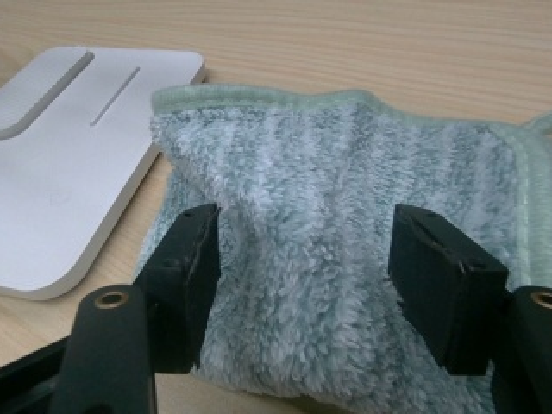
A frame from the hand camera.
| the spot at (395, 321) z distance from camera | 93mm |
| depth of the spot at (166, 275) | 68mm |
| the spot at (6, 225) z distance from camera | 168mm |
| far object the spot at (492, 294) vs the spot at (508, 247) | the spot at (508, 247) |
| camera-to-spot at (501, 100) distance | 190mm |
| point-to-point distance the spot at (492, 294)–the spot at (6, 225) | 191mm |
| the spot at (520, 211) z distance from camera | 128mm |
